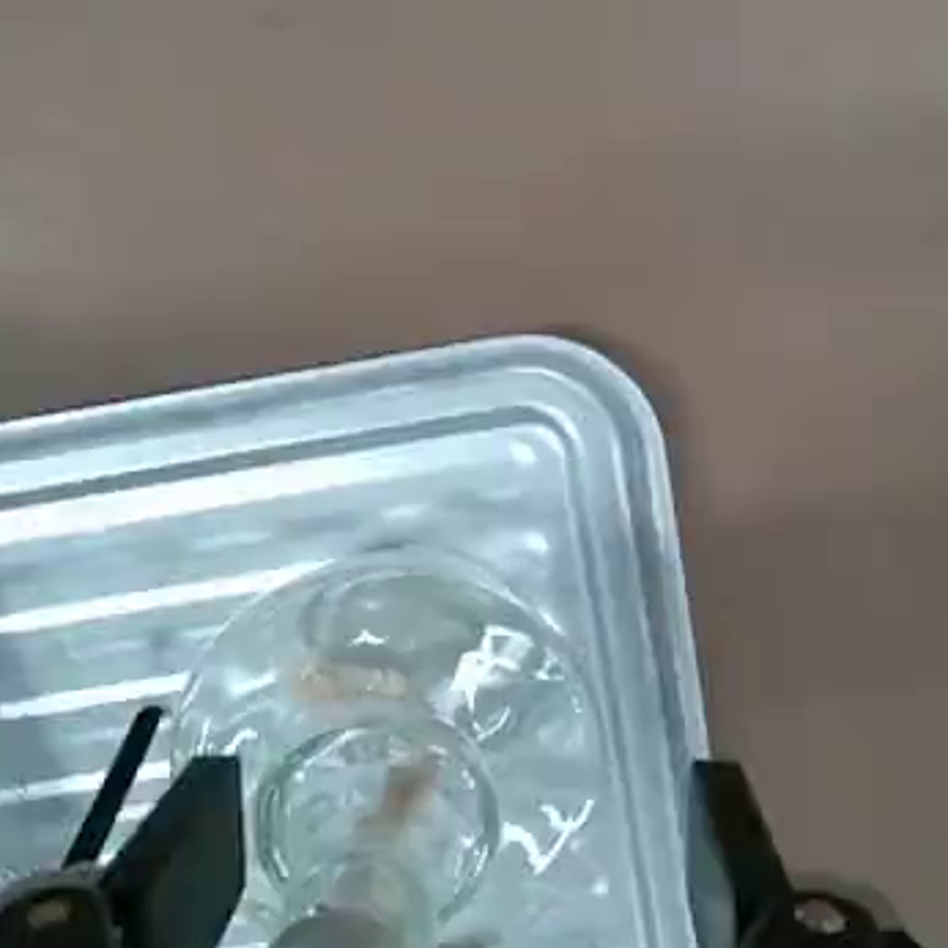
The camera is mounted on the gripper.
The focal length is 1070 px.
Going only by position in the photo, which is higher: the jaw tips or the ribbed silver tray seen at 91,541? the ribbed silver tray seen at 91,541
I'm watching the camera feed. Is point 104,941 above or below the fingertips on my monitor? below
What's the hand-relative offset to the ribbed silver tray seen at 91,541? left by 8.5cm, up by 2.3cm, forward by 7.2cm
